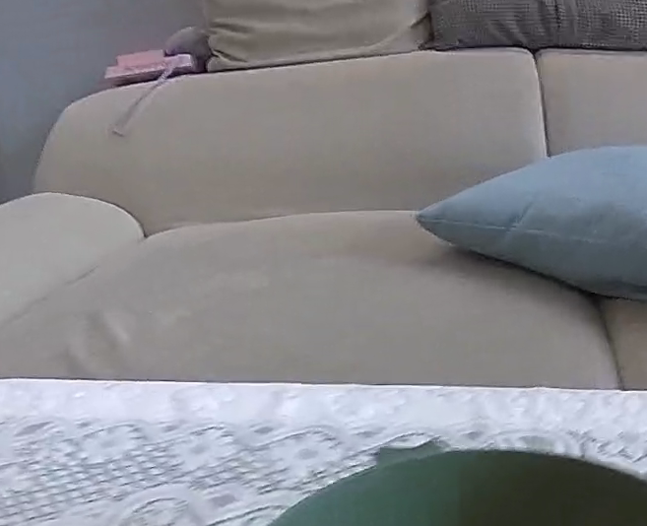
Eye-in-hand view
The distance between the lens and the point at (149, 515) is 42.9 cm.
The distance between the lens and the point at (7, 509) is 44.1 cm.
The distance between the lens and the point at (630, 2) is 122.1 cm.
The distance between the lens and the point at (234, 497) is 44.5 cm.
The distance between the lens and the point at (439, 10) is 133.6 cm.
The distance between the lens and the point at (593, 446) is 46.9 cm.
